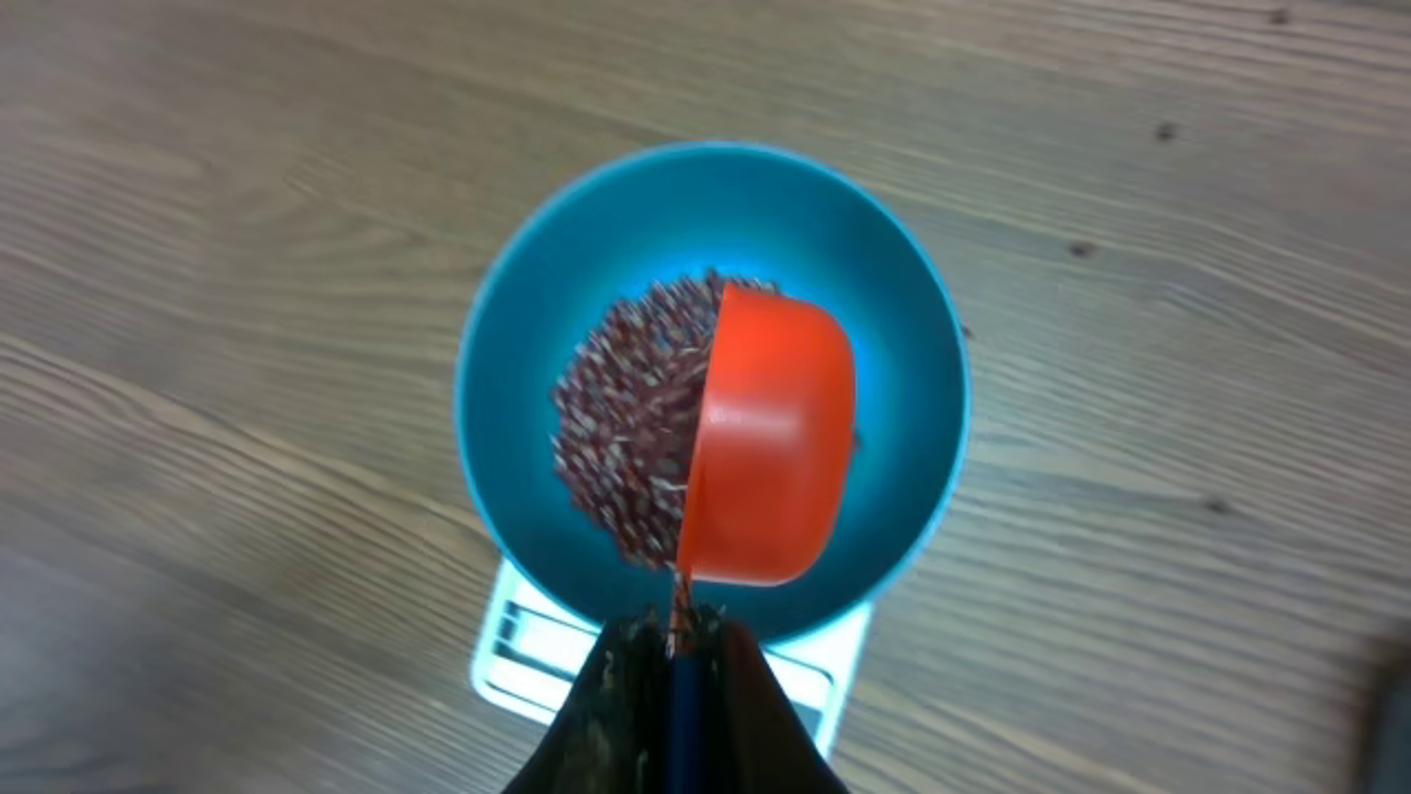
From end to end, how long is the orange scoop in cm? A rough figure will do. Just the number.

6

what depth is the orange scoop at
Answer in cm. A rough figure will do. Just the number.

13

